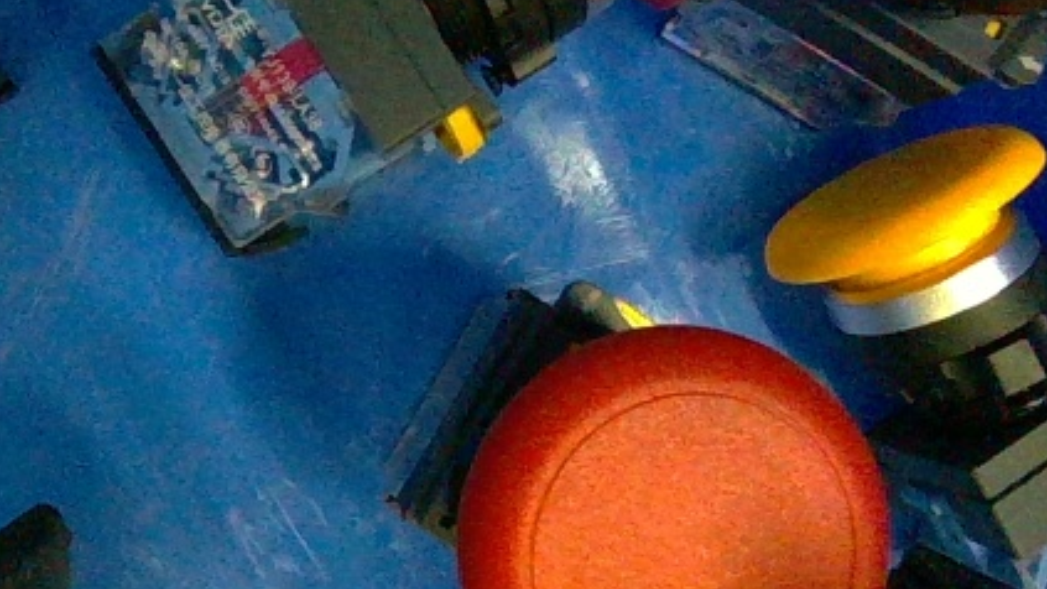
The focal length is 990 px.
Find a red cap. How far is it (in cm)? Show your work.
Pixel: (672, 543)
Opposite edges: (459, 543), (887, 543)
Size in pixels = 887 - 459 = 428 px
Physical size: about 3.6 cm
Distance = focal length * physical size / size in pixels = 990 * 3.6 / 428 = 8.3 cm
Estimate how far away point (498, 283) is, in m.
0.153
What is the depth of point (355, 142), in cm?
12.3
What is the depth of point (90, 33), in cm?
14.7
